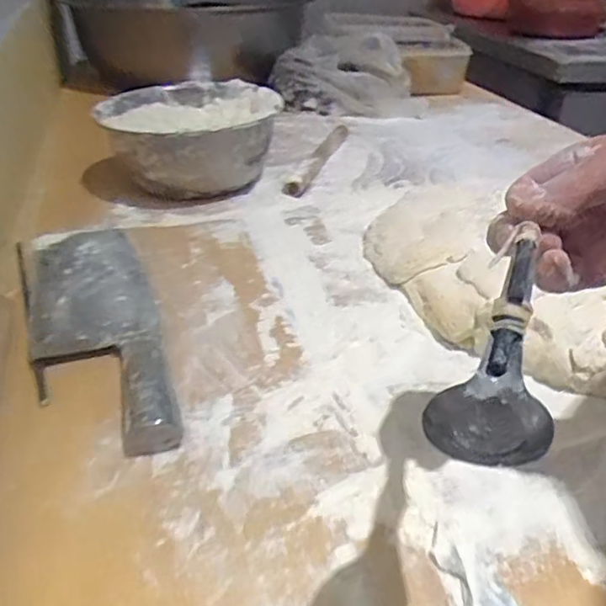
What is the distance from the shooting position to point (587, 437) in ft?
1.224

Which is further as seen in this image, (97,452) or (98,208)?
(98,208)

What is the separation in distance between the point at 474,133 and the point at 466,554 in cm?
76.4

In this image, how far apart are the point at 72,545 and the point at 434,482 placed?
199mm

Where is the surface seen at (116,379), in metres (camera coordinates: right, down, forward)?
(-0.128, 0.052, 0.406)

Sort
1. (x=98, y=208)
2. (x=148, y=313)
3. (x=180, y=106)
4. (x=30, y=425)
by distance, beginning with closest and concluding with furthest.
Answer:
1. (x=30, y=425)
2. (x=148, y=313)
3. (x=98, y=208)
4. (x=180, y=106)

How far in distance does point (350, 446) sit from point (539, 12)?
128.9 cm

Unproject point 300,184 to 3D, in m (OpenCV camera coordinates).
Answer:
(-0.002, -0.134, 0.671)

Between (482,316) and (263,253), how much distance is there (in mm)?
219

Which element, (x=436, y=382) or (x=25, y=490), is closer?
(x=25, y=490)

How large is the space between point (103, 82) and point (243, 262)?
2.583ft

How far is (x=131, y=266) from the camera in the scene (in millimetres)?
531

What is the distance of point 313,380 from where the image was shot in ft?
1.371

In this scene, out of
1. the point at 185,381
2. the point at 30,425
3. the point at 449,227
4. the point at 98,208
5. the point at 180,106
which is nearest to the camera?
the point at 30,425

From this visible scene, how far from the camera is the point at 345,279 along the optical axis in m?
0.535

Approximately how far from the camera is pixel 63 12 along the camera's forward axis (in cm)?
91.7

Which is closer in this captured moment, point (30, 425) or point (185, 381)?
point (30, 425)

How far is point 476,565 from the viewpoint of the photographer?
29.3cm

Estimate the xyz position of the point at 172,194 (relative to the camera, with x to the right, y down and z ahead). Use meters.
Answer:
(-0.144, -0.120, 0.653)

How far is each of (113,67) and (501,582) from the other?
3.545ft

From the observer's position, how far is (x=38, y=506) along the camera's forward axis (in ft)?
1.037

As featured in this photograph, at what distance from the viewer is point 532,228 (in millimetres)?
267

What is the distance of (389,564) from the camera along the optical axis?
294 mm
